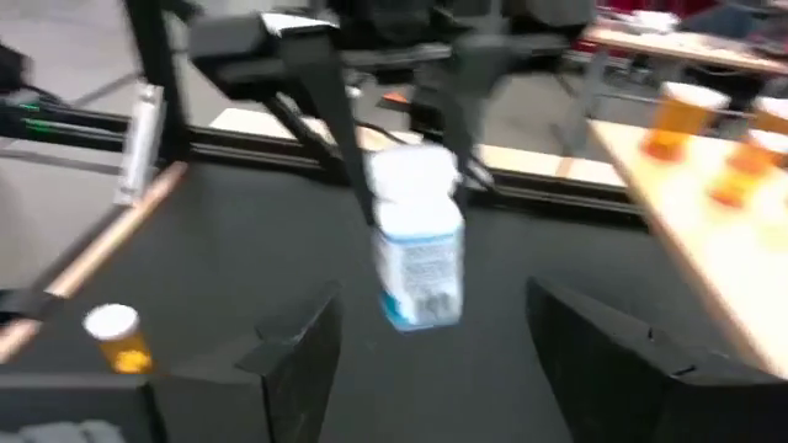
[request] For someone opposite the camera, to bring the white bottle at (411,171) closer to the white cap at (111,321), should I say move it to your left or right?
[reply] Right.
[request] Someone says the white cap at (111,321) is nearer to the camera than the white bottle at (411,171). Are they right?
[reply] No.
[request] Suppose the image is mirrored across its vertical midline. Is the white cap at (111,321) then left or right of centre?
[reply] Right.
